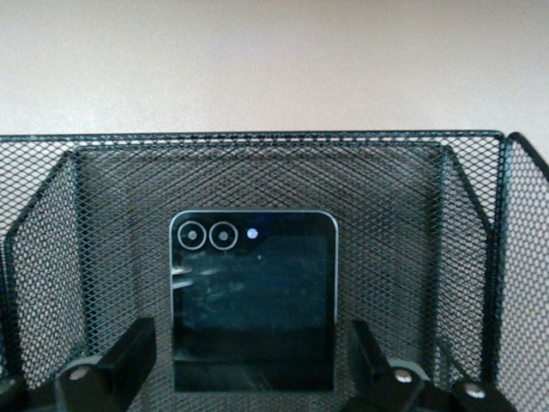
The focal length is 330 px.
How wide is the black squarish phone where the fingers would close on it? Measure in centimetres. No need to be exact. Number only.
7
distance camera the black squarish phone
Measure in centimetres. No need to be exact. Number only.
14
